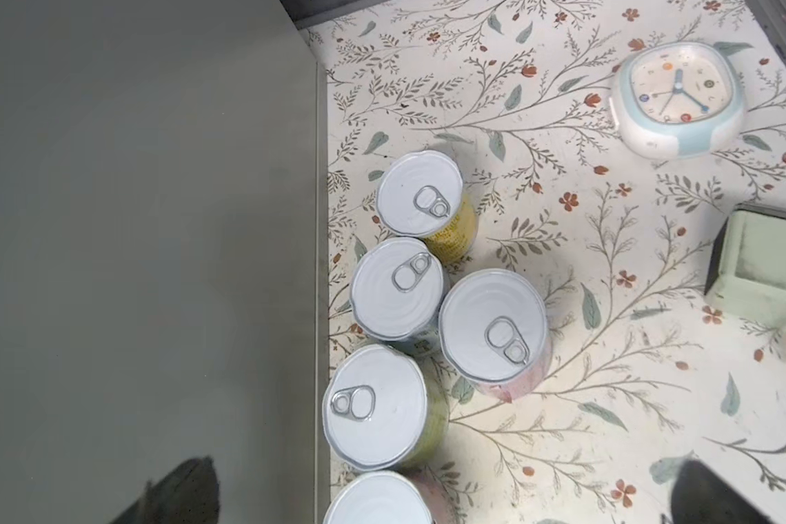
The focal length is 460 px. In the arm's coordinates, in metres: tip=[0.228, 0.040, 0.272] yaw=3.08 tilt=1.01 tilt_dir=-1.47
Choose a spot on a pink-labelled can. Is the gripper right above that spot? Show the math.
Pink-labelled can: pixel (492, 311)
Spot straight below the gripper: (538, 500)
Error right in the picture ≈ -0.015 m
Error up in the picture ≈ 0.106 m
Picture right, in the arm's axes = (cos(yaw), sin(yaw)) = (cos(3.08), sin(3.08)) = (-0.998, 0.062)
Picture up, in the arm's axes = (-sin(yaw), cos(yaw)) = (-0.062, -0.998)
Move = error right × picture right + error up × picture up = -0.015 × (-0.998, 0.062) + 0.106 × (-0.062, -0.998) = (0.008, -0.107) m
Goal = tip + move = (0.228, 0.040) + (0.008, -0.107) = (0.236, -0.067) m
Length of the move = √(0.008² + (-0.107)²) = 0.107 m
Lined up (within 0.02 m)? 0.107 ≥ 0.02, so no
